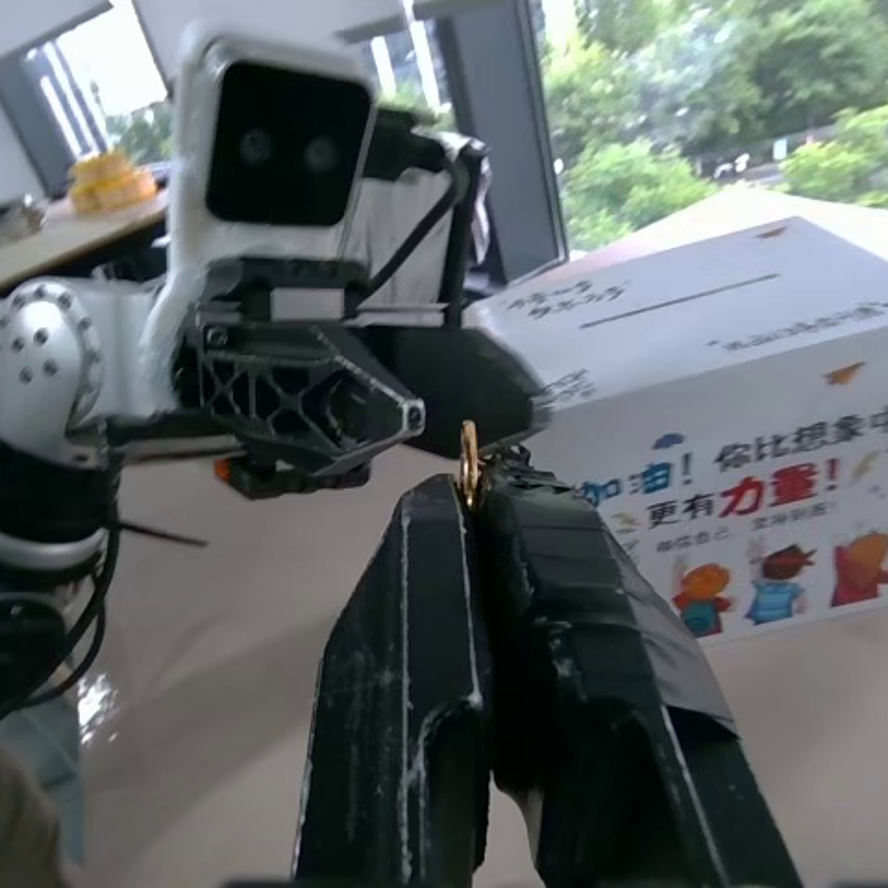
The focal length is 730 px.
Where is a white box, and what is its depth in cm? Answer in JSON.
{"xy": [750, 383], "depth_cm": 28.0}
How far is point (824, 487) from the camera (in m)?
0.299
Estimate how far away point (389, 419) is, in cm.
13.5
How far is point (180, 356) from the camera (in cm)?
19.2
